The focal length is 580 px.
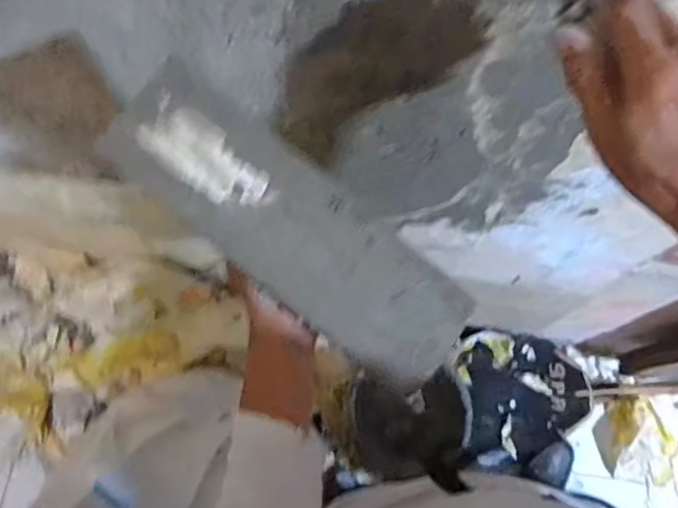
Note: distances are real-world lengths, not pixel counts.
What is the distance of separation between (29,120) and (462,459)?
1.145 meters

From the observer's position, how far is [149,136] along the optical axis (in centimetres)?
44.4

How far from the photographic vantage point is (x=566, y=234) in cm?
86.9

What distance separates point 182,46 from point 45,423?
3.766 ft

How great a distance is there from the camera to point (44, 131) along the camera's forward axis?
870 mm

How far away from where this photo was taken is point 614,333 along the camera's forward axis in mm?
1519

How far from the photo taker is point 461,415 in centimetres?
132.0

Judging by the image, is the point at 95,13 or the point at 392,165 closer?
the point at 95,13

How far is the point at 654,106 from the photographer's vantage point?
1.132ft

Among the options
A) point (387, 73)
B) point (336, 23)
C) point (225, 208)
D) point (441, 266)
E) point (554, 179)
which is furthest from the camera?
point (441, 266)

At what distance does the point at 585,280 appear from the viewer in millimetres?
1043

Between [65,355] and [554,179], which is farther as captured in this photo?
[65,355]

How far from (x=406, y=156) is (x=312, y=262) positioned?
1.067 ft

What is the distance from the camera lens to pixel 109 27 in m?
0.608

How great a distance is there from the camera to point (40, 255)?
4.782 ft

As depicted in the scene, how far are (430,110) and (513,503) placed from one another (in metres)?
0.399

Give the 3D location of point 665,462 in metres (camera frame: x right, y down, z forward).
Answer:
(0.794, 0.508, 1.426)

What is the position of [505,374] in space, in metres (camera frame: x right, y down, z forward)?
(0.406, 0.294, 1.416)

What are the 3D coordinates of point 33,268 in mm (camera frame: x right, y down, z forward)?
(-802, 37, 1487)

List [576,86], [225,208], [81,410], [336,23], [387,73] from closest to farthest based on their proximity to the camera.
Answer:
1. [576,86]
2. [225,208]
3. [336,23]
4. [387,73]
5. [81,410]

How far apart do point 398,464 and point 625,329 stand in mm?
682

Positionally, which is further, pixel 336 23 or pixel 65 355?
pixel 65 355

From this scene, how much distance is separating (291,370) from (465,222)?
1.646ft
